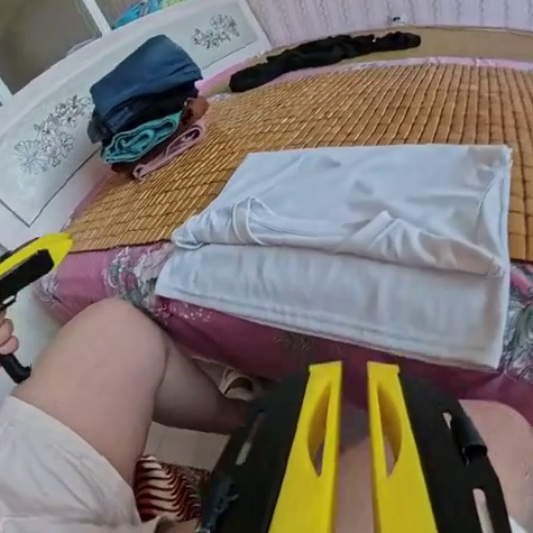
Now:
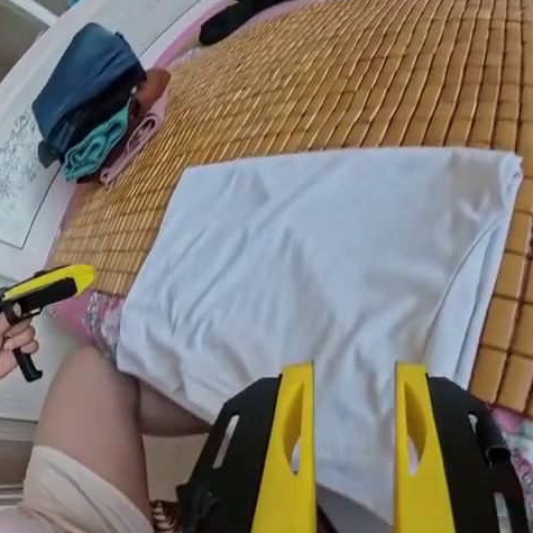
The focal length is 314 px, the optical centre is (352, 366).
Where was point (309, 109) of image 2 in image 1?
[352, 131]
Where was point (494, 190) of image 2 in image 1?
[500, 159]
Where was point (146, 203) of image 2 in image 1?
[196, 181]
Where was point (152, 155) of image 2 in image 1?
[195, 156]
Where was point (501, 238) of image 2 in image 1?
[507, 186]
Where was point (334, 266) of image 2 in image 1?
[401, 194]
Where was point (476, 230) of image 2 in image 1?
[492, 176]
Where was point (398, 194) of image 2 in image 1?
[439, 163]
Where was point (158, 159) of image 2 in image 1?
[205, 157]
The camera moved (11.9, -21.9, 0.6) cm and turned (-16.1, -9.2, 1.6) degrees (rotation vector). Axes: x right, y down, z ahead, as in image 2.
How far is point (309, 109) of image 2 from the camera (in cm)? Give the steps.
In image 1: (352, 131)
Lens distortion: too large to triangulate
Depth ≈ 35.1 cm
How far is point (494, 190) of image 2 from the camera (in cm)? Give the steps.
In image 1: (500, 159)
Lens distortion: too large to triangulate
Depth ≈ 20.5 cm
